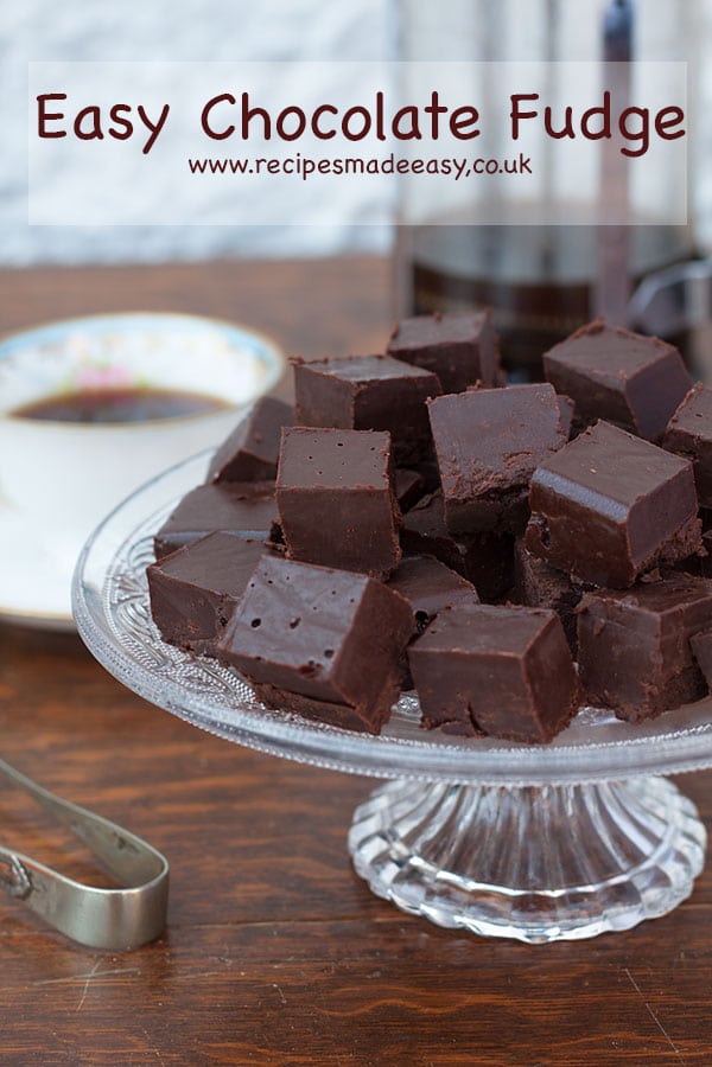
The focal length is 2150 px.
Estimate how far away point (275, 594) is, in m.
0.371
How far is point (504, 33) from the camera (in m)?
0.557
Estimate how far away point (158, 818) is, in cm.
42.9
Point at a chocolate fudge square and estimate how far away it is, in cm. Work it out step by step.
Position in the image: (320, 637)
Edge pixels: (237, 606), (401, 668)
Size in pixels = √((401 - 237)² + (668 - 606)²) = 175 px
True size ≈ 3.0 cm
Depth = focal length × true size / size in pixels = 2150 × 3.0 / 175 = 36.9 cm
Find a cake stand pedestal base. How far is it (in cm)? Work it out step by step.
Position in the image: (531, 856)
Edge pixels: (349, 849), (701, 856)
Size in pixels = √((701 - 349)² + (856 - 849)²) = 352 px
True size ≈ 6.9 cm
Depth = focal length × true size / size in pixels = 2150 × 6.9 / 352 = 42.1 cm
